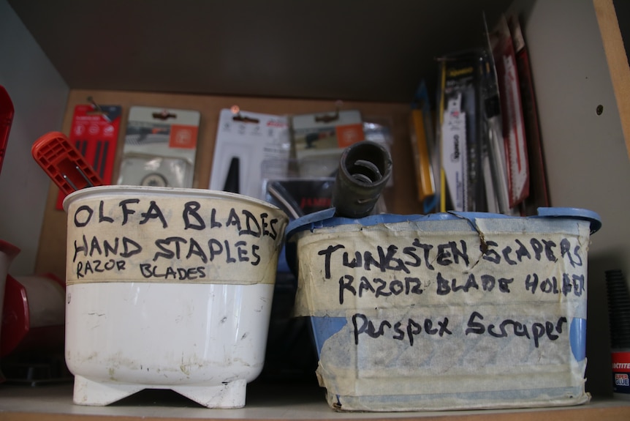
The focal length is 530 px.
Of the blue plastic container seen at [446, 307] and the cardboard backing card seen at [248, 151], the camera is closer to the blue plastic container.
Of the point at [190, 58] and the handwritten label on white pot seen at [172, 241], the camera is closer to the handwritten label on white pot seen at [172, 241].
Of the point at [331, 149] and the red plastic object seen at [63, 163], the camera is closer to the red plastic object seen at [63, 163].
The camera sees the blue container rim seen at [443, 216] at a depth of 289 mm.
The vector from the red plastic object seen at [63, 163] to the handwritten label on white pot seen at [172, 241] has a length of 97 mm.
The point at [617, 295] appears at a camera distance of 295 mm.
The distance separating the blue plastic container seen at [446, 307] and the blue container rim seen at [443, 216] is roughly 49 mm.
